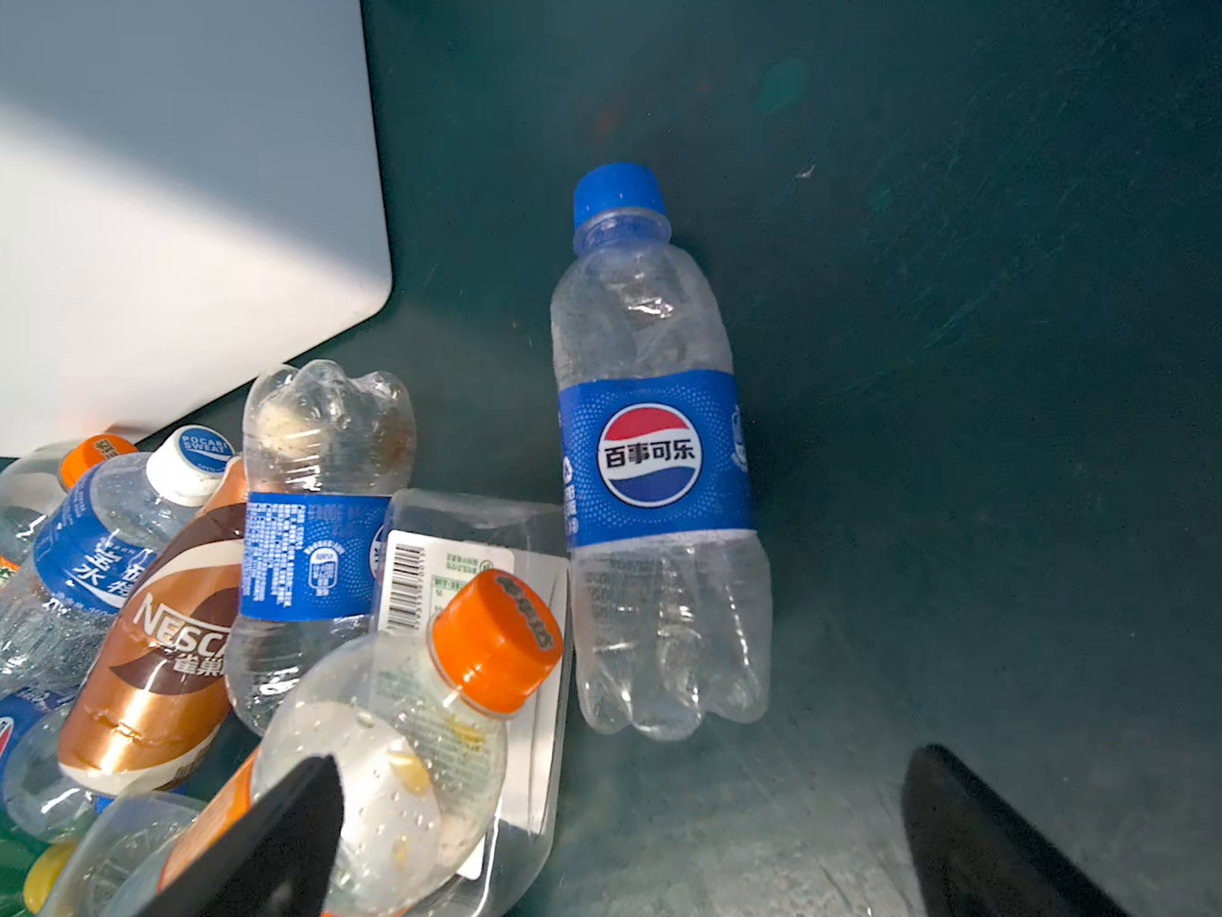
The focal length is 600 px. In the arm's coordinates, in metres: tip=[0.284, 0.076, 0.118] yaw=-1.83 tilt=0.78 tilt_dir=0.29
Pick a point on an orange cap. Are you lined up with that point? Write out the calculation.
Orange cap: pixel (496, 627)
Going straight down, the gripper lands at: (709, 710)
Error right in the image ≈ -0.042 m
Error up in the image ≈ 0.020 m
Image right, in the arm's axes = (cos(yaw), sin(yaw)) = (cos(-1.83), sin(-1.83)) = (-0.256, -0.967)
Image up, in the arm's axes = (-sin(yaw), cos(yaw)) = (0.967, -0.256)
Move = error right · image right + error up · image up = -0.042 · (-0.256, -0.967) + 0.020 · (0.967, -0.256) = (0.030, 0.035) m
Goal = tip + move = (0.284, 0.076) + (0.030, 0.035) = (0.314, 0.111) m
Distance to move = √(0.030² + 0.035²) = 0.046 m
Lined up (within 0.02 m)? 0.046 ≥ 0.02, so no
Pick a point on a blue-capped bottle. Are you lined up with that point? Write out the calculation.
Blue-capped bottle: pixel (668, 557)
Going straight down, the gripper lands at: (709, 710)
Error right in the image ≈ -0.008 m
Error up in the image ≈ 0.035 m
Image right, in the arm's axes = (cos(yaw), sin(yaw)) = (cos(-1.83), sin(-1.83)) = (-0.256, -0.967)
Image up, in the arm's axes = (-sin(yaw), cos(yaw)) = (0.967, -0.256)
Move = error right · image right + error up · image up = -0.008 · (-0.256, -0.967) + 0.035 · (0.967, -0.256) = (0.036, -0.001) m
Goal = tip + move = (0.284, 0.076) + (0.036, -0.001) = (0.320, 0.075) m
Distance to move = √(0.036² + (-0.001)²) = 0.036 m
Lined up (within 0.02 m)? 0.036 ≥ 0.02, so no
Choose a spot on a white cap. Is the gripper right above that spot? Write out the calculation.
White cap: pixel (187, 464)
Going straight down, the gripper lands at: (709, 710)
Error right in the image ≈ -0.241 m
Error up in the image ≈ 0.075 m
Image right, in the arm's axes = (cos(yaw), sin(yaw)) = (cos(-1.83), sin(-1.83)) = (-0.256, -0.967)
Image up, in the arm's axes = (-sin(yaw), cos(yaw)) = (0.967, -0.256)
Move = error right · image right + error up · image up = -0.241 · (-0.256, -0.967) + 0.075 · (0.967, -0.256) = (0.134, 0.214) m
Goal = tip + move = (0.284, 0.076) + (0.134, 0.214) = (0.418, 0.290) m
Distance to move = √(0.134² + 0.214²) = 0.252 m
Lined up (within 0.02 m)? 0.252 ≥ 0.02, so no
